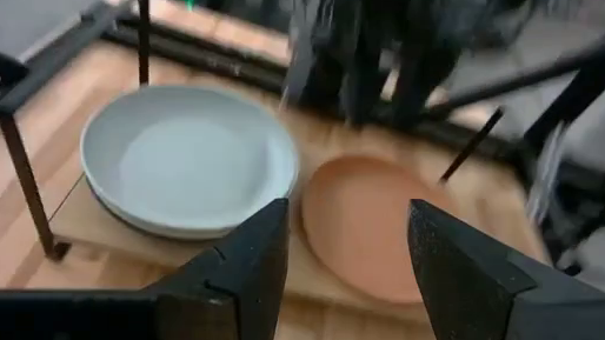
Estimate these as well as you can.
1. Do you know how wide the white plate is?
Maybe 19.1 cm.
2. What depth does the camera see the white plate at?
The white plate sits about 38.2 cm away.
